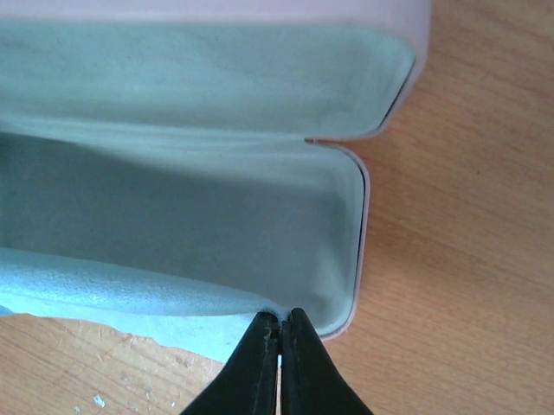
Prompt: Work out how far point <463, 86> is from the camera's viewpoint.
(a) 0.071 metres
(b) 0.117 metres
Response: b

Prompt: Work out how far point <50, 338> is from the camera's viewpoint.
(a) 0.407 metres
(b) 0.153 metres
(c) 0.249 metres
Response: b

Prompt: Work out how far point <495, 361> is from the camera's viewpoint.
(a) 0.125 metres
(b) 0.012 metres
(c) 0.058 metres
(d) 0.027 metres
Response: a

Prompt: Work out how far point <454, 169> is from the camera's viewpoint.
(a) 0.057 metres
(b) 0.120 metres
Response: b

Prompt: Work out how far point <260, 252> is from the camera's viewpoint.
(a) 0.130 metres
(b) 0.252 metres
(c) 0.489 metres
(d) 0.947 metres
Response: a

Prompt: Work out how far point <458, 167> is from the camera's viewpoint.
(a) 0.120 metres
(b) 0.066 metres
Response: a

